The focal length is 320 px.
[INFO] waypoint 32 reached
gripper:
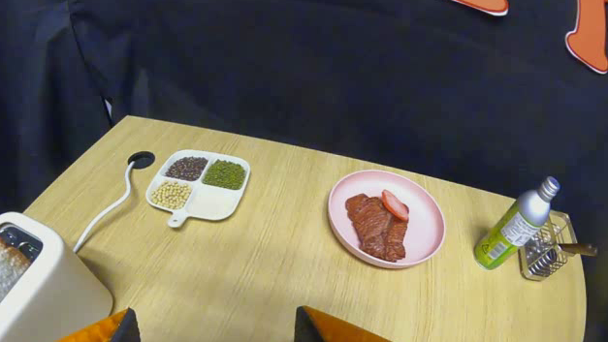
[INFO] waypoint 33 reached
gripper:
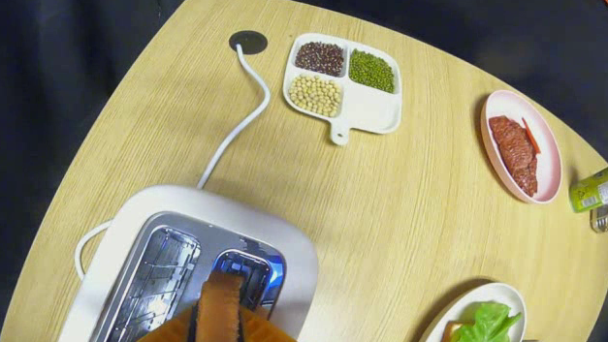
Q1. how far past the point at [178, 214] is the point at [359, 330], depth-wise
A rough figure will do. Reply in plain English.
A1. I'd say 5 in.

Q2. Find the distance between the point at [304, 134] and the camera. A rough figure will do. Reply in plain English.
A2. Approximately 15 in.

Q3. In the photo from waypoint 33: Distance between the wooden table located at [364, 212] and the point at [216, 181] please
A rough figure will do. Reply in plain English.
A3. roughly 7 in

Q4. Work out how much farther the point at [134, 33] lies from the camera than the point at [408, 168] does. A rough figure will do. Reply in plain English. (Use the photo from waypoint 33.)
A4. It's 10 in deeper.

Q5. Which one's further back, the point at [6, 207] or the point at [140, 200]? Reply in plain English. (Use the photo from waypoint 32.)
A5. The farther one is the point at [6, 207].

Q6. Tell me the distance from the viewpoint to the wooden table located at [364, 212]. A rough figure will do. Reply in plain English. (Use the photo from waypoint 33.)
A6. It's 14 in away.

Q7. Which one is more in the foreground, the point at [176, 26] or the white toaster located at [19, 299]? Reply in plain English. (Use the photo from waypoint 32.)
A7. The white toaster located at [19, 299], it seems.

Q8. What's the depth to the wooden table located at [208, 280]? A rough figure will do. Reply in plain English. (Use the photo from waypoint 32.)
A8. Roughly 15 in from the viewpoint.

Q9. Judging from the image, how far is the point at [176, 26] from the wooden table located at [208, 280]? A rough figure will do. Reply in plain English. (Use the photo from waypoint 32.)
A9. 24 in

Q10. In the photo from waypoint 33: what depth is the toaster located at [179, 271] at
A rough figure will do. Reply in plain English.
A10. 6 in from the camera.

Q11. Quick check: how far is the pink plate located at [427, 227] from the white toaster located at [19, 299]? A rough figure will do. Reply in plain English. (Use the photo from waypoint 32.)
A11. roughly 21 in

